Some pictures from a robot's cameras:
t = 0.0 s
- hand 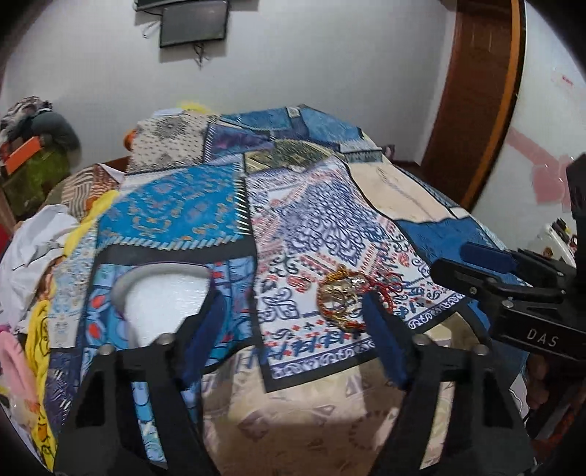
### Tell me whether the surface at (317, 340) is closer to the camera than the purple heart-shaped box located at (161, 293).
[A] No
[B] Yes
B

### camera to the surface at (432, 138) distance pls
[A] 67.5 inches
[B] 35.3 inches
A

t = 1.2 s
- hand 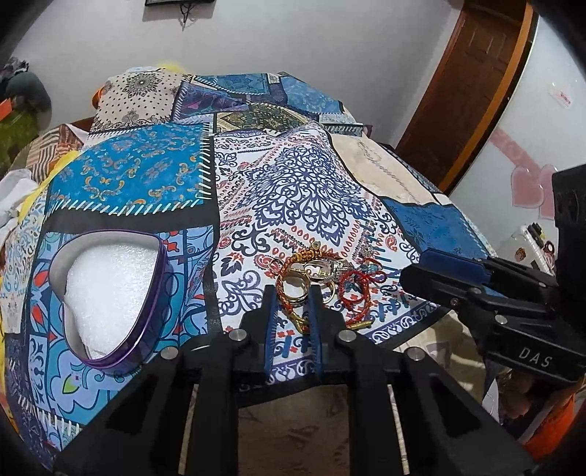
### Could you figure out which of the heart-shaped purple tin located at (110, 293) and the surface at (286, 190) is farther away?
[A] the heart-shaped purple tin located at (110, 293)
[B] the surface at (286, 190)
B

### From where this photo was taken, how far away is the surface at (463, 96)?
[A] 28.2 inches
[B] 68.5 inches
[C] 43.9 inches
C

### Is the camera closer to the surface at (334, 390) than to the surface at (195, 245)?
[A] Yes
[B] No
A

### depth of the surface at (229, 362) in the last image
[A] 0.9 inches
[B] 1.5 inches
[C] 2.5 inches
C

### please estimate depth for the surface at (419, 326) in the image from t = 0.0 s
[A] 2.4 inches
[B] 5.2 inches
B

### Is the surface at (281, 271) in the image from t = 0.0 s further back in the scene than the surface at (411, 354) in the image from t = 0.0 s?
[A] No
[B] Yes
B

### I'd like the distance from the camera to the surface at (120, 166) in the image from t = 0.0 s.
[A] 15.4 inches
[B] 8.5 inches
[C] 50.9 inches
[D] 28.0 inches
D

